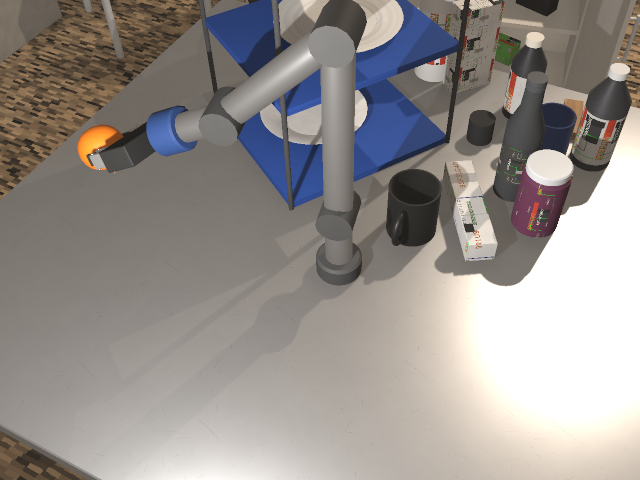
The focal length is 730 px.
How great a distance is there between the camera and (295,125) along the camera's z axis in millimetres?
1336

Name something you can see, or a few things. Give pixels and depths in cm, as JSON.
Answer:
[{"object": "jar", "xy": [542, 193], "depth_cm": 108.6}, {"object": "bottle", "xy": [520, 71], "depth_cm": 127.5}]

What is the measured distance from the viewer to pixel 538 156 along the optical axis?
109.9cm

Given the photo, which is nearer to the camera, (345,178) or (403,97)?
(345,178)

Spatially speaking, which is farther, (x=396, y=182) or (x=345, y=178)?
(x=396, y=182)

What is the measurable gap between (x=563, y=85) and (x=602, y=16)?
1.445 feet

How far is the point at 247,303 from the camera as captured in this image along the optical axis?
109.4cm

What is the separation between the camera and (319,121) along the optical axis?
134.1cm

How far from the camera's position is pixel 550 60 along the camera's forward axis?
267.5cm

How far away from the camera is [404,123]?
1.338 meters

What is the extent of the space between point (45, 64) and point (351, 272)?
2.121 meters

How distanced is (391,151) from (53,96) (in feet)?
5.804

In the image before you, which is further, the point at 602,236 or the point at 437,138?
the point at 437,138

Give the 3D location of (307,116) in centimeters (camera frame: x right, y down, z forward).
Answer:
(-2.3, -23.0, 135.2)

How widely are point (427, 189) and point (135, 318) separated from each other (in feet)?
1.621

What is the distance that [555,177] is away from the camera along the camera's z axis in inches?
42.06

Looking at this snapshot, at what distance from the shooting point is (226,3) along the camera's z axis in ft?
5.402

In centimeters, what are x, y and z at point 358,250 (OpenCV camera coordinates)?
(5.9, 1.6, 111.2)
